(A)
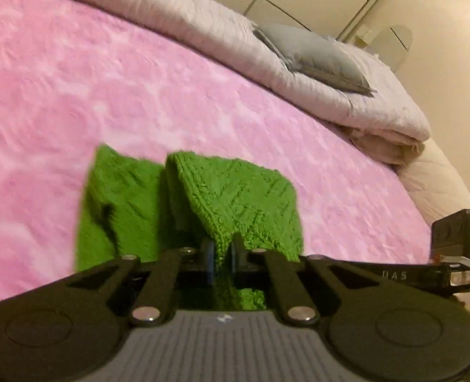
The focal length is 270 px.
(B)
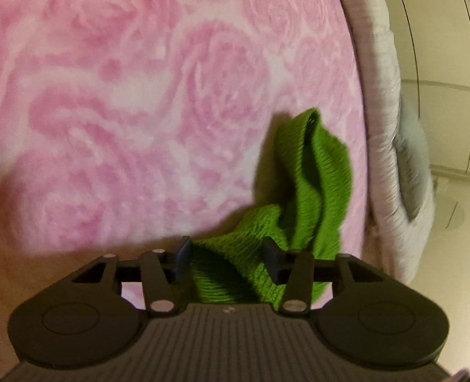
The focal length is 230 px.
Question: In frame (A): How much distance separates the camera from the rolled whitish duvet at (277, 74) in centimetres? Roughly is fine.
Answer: 67 cm, roughly.

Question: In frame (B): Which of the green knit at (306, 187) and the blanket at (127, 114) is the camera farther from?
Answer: It's the green knit.

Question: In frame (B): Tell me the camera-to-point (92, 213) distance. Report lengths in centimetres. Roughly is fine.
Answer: Looks like 11 cm.

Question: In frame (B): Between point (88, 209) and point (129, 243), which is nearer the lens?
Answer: Point (88, 209) is nearer.

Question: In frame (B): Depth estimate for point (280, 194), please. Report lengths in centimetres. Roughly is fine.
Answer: Estimated at 25 cm.

